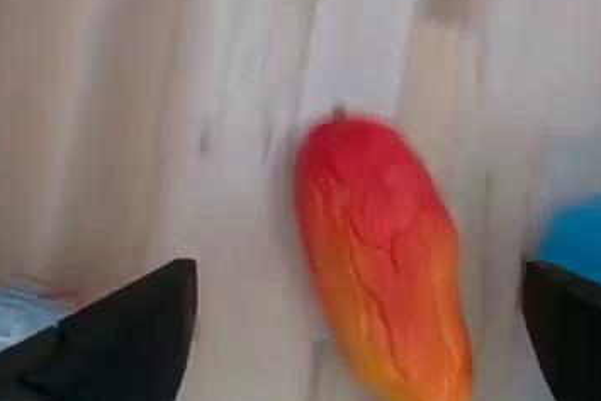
- left or right from the gripper to the orange-red pepper at 379,233: right
- jaw tips to the orange-red pepper at 379,233 forward along the gripper's pointing direction (cm): 7.7
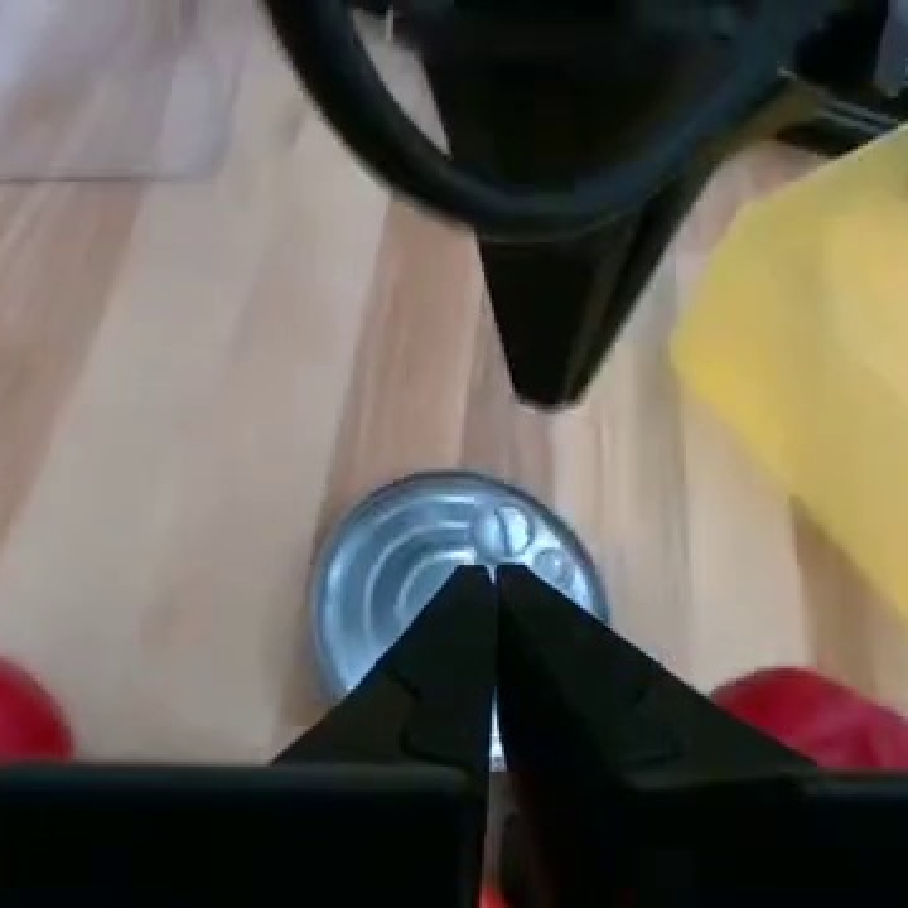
- jaw tips to the silver can lid at 440,520 forward along the gripper's pointing direction (cm): 13.7
